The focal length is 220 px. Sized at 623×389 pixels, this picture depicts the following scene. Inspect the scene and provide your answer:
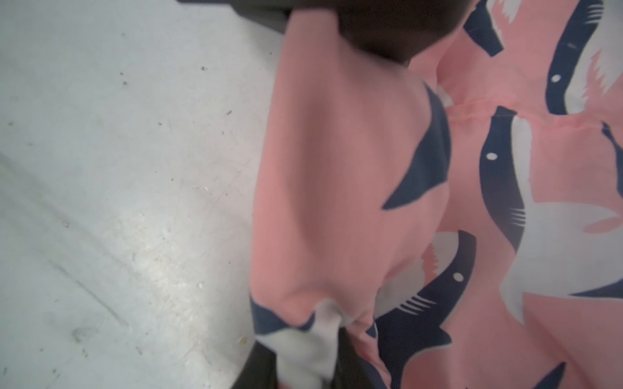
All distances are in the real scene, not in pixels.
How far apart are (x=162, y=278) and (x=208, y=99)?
3.25 inches

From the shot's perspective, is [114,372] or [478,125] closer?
[114,372]

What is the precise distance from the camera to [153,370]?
9.7 centimetres

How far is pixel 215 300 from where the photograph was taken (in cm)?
10.4

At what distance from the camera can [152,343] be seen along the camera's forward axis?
98mm

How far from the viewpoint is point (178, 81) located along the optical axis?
0.11 m

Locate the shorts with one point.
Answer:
(336, 201)

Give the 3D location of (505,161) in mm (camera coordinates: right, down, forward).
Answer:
(115, -18, 125)

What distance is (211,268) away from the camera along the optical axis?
0.342 ft

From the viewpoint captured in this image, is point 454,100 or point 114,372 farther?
point 454,100

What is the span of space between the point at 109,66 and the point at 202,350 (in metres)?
0.13

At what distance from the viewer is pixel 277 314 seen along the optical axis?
66 millimetres

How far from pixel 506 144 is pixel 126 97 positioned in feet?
0.66

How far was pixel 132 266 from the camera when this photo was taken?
9.8cm

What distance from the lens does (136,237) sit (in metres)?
0.10

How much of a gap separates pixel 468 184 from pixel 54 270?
204mm

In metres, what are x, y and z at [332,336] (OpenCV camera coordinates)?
(0.008, 0.040, 0.066)
